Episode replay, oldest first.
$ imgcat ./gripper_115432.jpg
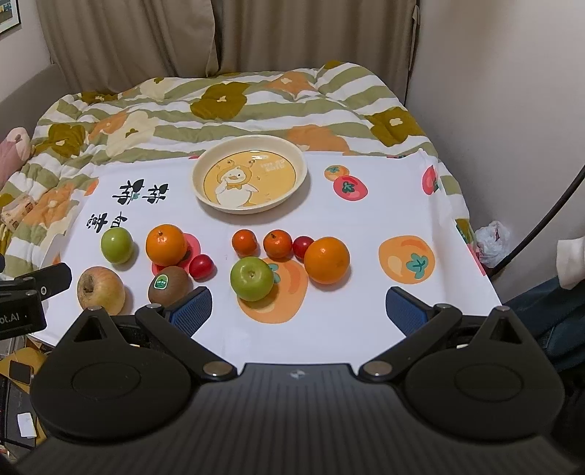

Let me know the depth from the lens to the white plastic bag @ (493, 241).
~688 mm
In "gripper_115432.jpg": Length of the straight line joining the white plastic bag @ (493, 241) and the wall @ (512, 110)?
~424 mm
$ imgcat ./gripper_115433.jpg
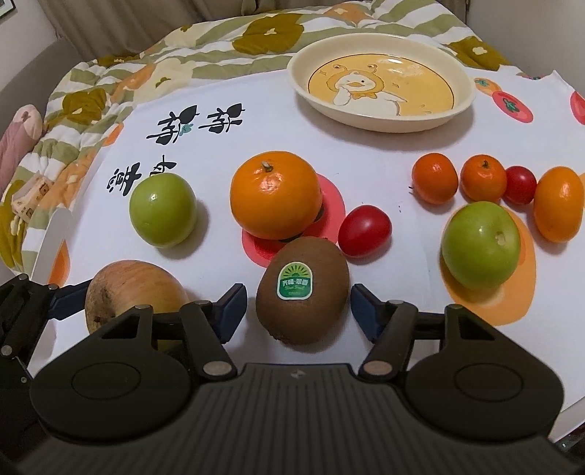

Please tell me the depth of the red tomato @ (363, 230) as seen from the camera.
~158 mm
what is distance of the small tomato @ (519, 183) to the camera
~154 mm
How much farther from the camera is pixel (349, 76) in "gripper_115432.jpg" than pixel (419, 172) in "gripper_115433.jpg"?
873 mm
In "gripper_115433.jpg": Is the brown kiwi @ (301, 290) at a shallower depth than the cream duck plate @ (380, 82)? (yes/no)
yes
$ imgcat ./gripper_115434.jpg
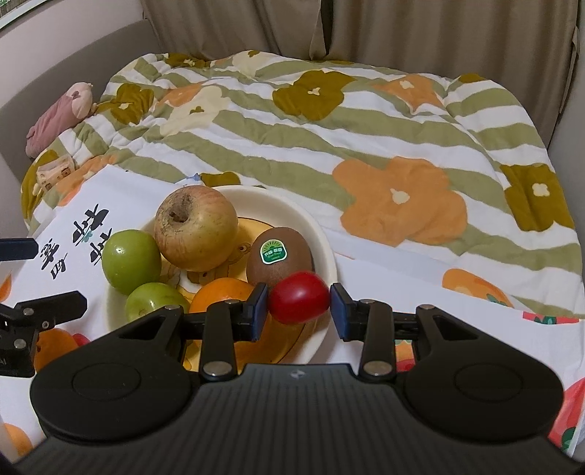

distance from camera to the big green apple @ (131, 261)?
~177 mm
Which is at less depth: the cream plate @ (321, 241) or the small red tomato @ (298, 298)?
the small red tomato
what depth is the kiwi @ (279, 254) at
~187 mm
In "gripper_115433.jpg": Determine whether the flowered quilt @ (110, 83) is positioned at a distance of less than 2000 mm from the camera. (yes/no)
yes
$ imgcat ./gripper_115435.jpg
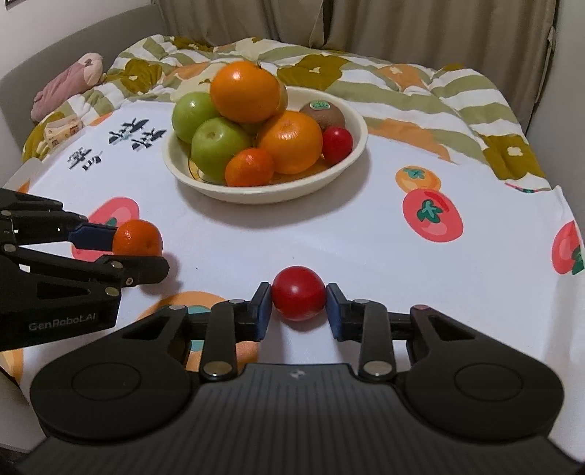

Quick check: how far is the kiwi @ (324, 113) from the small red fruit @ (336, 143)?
~41 mm
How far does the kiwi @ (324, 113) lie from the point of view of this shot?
~241 mm
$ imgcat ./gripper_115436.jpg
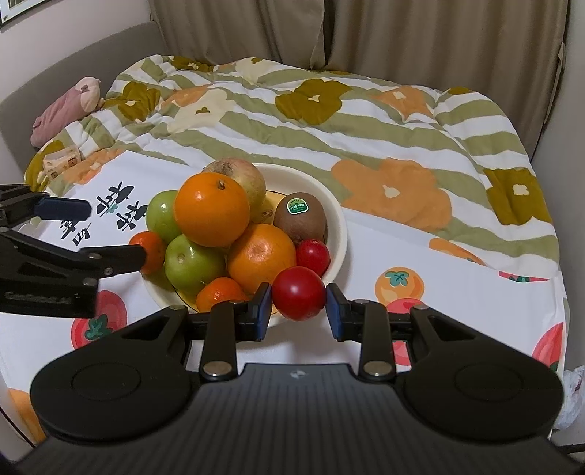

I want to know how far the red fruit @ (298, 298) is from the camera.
~129 mm
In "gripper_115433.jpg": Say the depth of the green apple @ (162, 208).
~171 mm
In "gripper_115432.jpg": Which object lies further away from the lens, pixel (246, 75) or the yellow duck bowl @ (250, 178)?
pixel (246, 75)
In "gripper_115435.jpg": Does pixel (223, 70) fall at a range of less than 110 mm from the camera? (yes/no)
no
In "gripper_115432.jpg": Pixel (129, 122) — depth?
~942 mm
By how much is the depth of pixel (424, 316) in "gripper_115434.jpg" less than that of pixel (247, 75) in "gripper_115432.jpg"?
1143 mm
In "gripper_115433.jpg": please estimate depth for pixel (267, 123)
~256 mm
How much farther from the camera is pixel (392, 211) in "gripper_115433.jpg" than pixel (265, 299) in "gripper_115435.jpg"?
65 mm
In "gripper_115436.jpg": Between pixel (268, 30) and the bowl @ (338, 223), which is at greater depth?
pixel (268, 30)
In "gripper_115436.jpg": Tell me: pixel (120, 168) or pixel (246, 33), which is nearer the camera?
pixel (120, 168)
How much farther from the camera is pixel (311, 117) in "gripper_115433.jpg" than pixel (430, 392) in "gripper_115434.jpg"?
206 mm
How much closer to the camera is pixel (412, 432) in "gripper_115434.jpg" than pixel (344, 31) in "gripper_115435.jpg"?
943 mm
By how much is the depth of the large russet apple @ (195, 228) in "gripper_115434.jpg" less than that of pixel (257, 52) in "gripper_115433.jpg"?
544 mm
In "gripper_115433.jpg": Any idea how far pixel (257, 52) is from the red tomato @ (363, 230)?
~809 mm
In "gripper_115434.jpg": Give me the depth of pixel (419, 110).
~685 mm
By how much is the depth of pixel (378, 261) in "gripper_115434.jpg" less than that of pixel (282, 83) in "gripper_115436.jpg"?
734 mm
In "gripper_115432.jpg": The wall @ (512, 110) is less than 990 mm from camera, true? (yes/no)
yes
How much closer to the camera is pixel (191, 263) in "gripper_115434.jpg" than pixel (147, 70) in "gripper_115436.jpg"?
846 mm
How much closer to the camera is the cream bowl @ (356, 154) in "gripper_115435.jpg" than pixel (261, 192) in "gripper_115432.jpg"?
226 mm
